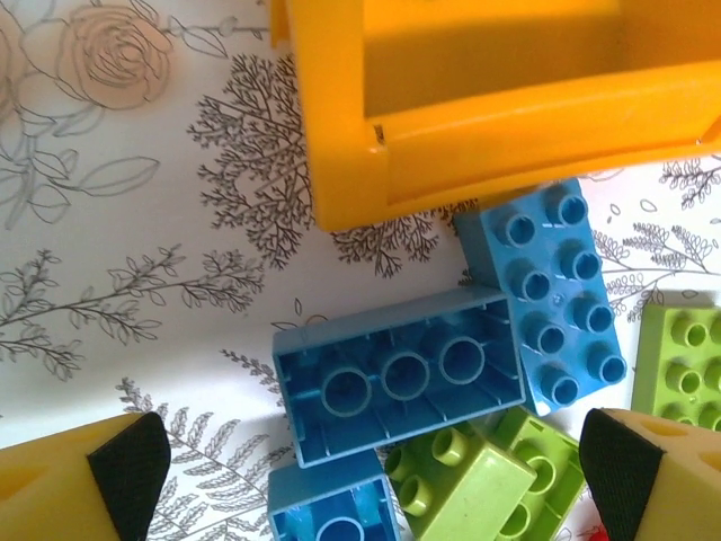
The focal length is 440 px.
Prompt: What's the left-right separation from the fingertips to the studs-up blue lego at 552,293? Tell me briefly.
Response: 5.1 cm to the right, approximately.

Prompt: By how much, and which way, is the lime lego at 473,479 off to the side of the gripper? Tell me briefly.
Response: 2.6 cm to the right or so.

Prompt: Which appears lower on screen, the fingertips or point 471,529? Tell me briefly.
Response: In the shot, point 471,529 appears lower than the fingertips.

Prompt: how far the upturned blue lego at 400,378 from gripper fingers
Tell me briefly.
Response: Looks like 2.7 cm.

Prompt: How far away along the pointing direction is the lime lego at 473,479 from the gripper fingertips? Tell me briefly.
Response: I'd say 0.8 cm.

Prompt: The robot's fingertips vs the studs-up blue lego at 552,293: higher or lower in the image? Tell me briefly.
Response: The robot's fingertips are lower in the image.

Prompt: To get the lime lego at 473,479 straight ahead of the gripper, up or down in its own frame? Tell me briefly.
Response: Go down.

